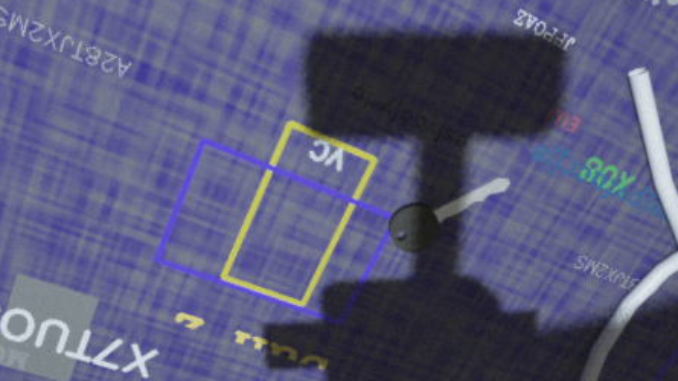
Distance of point (334, 223) relative to point (49, 313), in inches?
4.5 in
the depth at point (541, 300), in inches?
9.6 in
Estimate the real-world distance between point (3, 121) and the key @ (430, 220). (Unit: inches)
6.1 in
